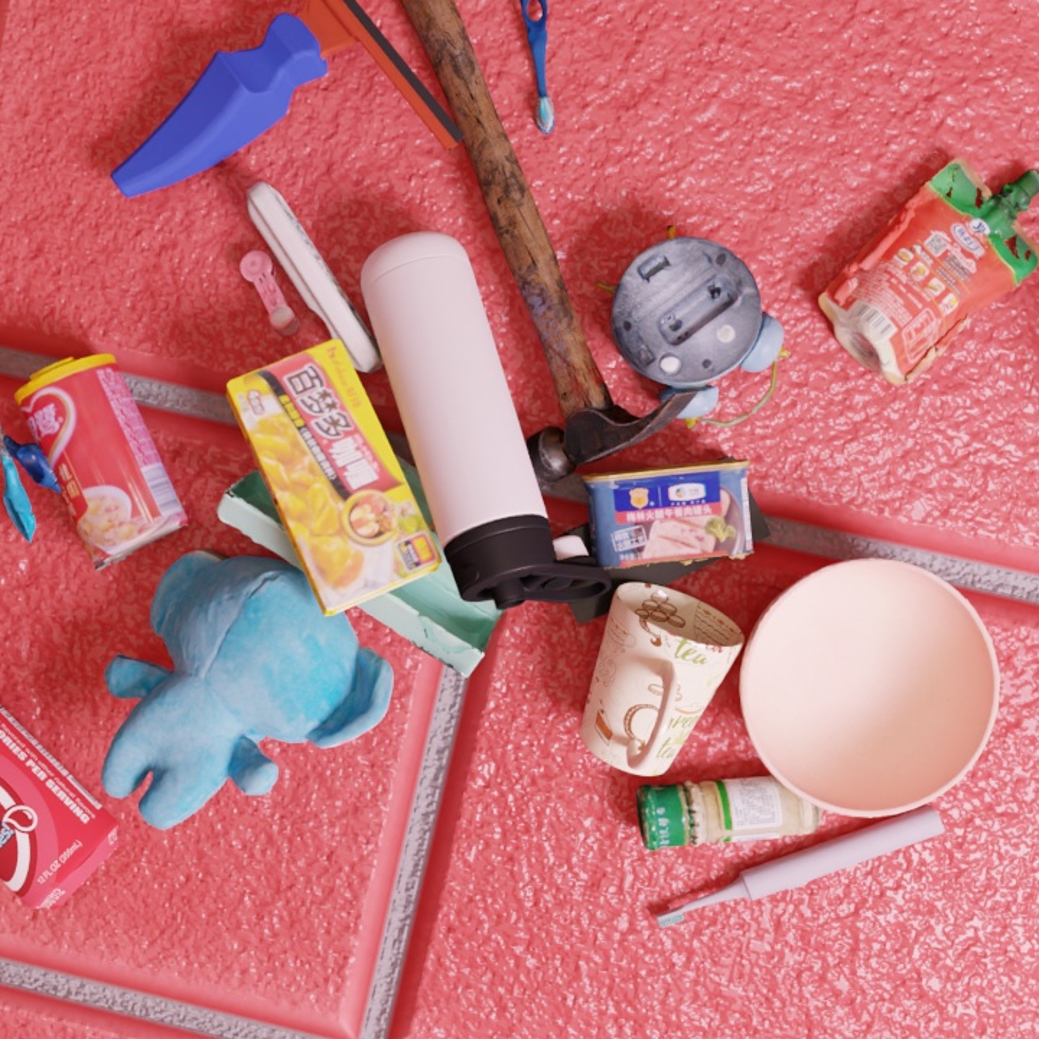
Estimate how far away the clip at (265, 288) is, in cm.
83.8
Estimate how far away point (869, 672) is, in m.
0.767
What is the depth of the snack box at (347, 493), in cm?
78.5
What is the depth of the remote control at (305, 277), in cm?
82.7
